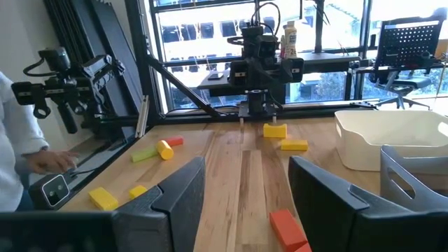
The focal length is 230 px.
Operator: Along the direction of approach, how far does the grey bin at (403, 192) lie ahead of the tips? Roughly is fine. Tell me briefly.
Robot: 15 cm forward.
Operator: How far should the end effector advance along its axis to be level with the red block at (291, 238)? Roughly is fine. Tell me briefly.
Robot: Roughly 12 cm ahead of the tips.
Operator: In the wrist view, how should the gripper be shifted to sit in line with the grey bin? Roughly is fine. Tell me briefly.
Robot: Roughly 21 cm to the right and 12 cm down.
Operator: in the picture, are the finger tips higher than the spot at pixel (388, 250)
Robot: Yes.
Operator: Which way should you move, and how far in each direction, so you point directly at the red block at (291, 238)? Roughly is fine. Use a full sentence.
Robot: 7 cm to the right and 17 cm down should do it.
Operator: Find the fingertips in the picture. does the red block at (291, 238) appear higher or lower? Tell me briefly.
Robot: In the picture, the red block at (291, 238) appears lower than the fingertips.
